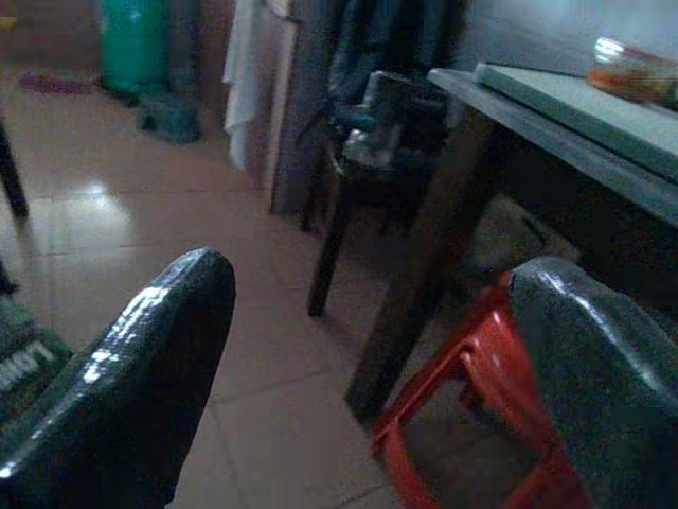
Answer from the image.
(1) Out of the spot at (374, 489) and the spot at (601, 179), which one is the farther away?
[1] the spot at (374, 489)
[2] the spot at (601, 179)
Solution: 1
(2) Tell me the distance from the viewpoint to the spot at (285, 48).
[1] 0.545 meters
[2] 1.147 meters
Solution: 2
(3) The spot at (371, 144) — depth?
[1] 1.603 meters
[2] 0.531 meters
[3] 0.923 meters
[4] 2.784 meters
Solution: 3
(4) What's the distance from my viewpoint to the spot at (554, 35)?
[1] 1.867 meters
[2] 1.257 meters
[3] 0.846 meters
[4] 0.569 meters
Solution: 3
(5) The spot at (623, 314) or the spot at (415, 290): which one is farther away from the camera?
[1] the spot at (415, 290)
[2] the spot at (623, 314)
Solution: 1
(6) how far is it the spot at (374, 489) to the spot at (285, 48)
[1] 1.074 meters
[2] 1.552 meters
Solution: 1
